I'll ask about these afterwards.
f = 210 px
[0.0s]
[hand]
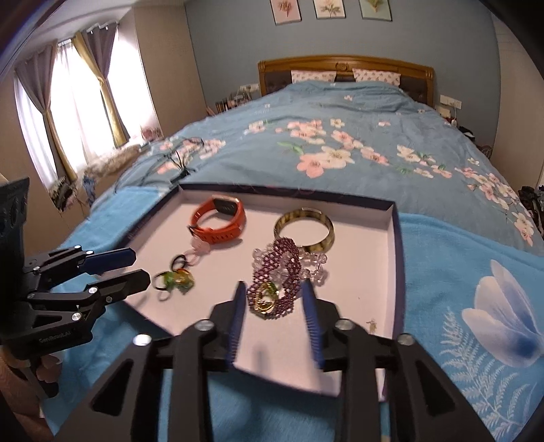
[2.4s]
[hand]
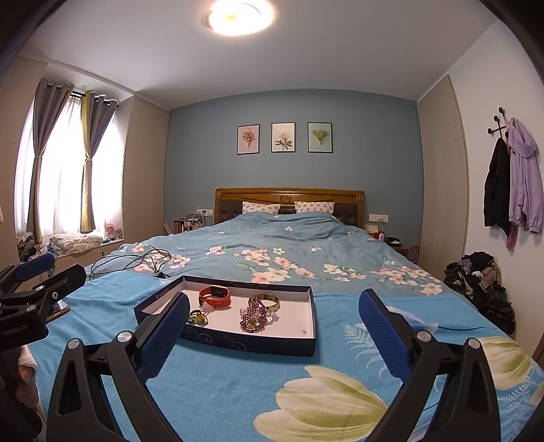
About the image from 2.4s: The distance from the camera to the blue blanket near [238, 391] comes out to 18.6 cm.
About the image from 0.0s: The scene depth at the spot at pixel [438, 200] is 34.1 cm.
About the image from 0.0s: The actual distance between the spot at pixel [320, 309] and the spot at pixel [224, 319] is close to 4.2 cm.
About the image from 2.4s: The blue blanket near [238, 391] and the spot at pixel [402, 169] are 273.4 cm apart.
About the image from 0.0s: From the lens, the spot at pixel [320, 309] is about 8.9 cm away.
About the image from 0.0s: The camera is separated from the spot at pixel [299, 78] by 157.0 cm.
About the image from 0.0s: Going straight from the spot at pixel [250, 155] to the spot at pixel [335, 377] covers 49.6 cm.
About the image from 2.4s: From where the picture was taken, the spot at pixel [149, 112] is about 217.0 cm away.
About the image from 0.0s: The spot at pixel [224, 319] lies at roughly 8.2 cm from the camera.
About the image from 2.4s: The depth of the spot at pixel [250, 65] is 170.3 cm.
